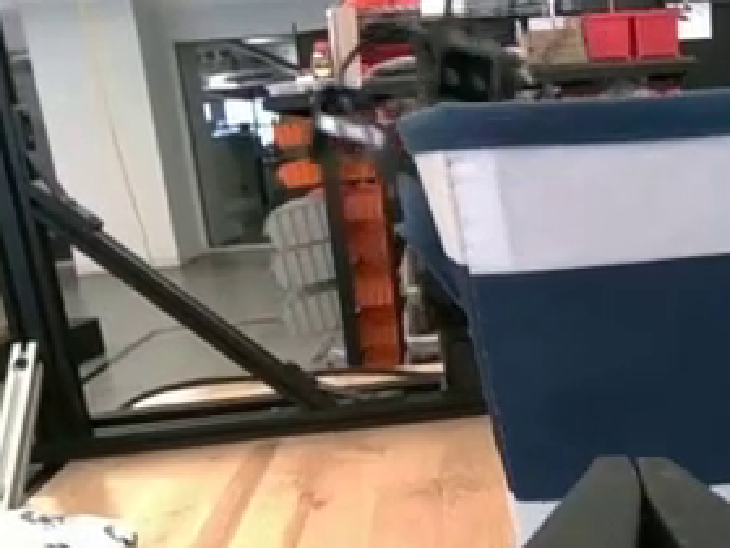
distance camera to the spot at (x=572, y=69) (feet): 7.3
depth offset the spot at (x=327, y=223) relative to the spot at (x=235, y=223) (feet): -8.1
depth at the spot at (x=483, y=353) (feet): 0.6
